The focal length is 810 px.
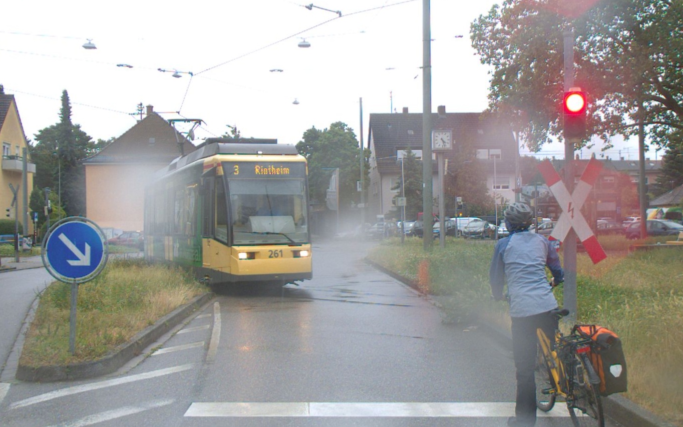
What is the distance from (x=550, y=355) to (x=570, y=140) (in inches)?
1532

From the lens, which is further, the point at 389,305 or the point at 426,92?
the point at 426,92

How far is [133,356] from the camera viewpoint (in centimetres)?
881

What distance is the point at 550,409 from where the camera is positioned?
224 inches

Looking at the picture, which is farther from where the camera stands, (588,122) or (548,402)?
(588,122)

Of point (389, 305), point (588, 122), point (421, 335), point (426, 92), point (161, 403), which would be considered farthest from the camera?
point (588, 122)

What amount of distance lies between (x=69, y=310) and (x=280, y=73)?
1355cm

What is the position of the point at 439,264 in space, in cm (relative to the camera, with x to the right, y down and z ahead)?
(232, 116, 1915)

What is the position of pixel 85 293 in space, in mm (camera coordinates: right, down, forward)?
(-4179, 1239, 13160)

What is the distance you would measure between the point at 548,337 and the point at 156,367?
4.37m

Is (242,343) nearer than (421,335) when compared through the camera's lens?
Yes

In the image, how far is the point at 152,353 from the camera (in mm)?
9233

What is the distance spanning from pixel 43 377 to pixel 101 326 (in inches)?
87.9

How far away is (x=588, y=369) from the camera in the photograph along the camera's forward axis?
211 inches

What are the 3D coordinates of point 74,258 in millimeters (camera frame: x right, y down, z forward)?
(-2852, 458, 8621)

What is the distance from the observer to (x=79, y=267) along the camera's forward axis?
28.3ft

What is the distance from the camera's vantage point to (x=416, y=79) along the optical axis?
27943 mm

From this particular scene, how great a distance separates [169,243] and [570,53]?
91.1ft

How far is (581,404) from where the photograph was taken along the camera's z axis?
5.56m

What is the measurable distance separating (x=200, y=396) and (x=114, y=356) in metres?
0.99

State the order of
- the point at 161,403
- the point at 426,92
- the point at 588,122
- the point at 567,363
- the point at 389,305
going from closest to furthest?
the point at 567,363 → the point at 161,403 → the point at 389,305 → the point at 426,92 → the point at 588,122

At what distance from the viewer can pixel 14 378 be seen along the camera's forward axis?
27.0 ft

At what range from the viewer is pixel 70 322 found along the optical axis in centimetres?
1080
